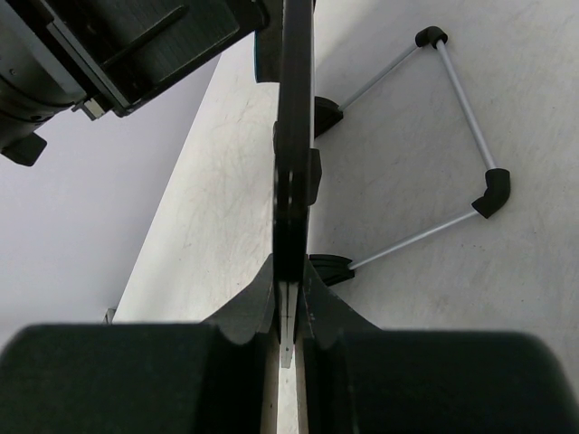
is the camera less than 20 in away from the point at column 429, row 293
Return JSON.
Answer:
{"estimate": true}
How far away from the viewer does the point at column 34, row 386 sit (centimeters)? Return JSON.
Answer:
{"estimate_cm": 3.0}
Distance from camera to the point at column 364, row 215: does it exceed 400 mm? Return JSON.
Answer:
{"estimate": false}
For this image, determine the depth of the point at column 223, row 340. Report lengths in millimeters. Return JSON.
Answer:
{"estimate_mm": 39}
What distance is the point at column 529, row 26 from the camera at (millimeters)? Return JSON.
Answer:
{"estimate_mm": 201}
